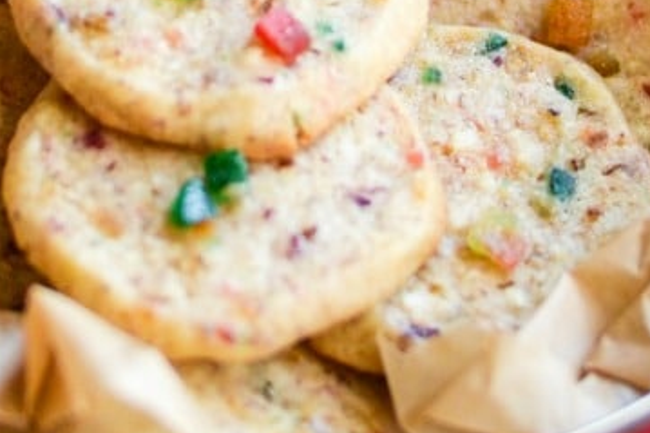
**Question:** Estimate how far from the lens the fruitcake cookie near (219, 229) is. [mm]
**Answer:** 439 mm

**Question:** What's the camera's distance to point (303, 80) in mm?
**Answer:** 444 mm

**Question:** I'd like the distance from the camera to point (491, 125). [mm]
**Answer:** 468 mm

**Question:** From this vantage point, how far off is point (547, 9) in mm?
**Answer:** 491 mm

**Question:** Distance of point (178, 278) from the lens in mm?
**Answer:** 434 mm

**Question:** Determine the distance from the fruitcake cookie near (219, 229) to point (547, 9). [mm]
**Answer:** 78 mm

